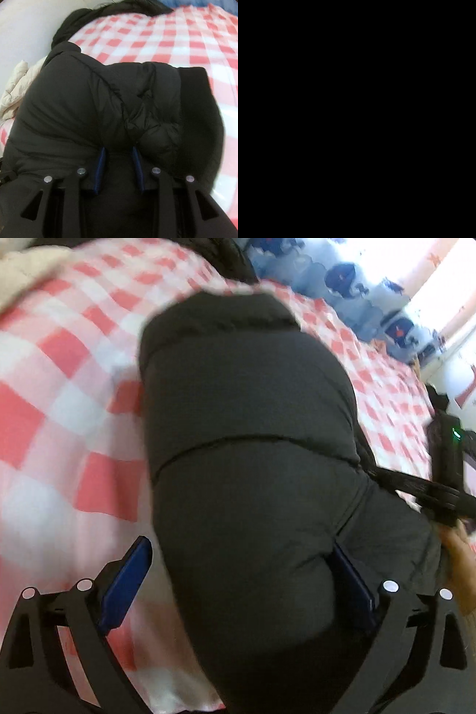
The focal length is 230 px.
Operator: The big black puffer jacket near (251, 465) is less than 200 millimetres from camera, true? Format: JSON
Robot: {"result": true}
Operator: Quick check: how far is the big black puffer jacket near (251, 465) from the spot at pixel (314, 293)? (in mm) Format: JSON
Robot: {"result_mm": 1171}
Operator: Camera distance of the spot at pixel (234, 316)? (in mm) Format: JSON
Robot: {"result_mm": 145}
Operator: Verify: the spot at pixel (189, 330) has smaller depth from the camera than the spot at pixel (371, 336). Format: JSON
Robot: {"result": true}
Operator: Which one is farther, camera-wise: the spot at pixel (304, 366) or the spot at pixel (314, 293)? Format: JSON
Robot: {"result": "spot at pixel (314, 293)"}
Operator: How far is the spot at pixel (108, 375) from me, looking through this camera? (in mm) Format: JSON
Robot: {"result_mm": 213}
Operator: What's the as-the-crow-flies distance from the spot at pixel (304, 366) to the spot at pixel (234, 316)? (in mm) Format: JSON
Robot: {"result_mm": 72}
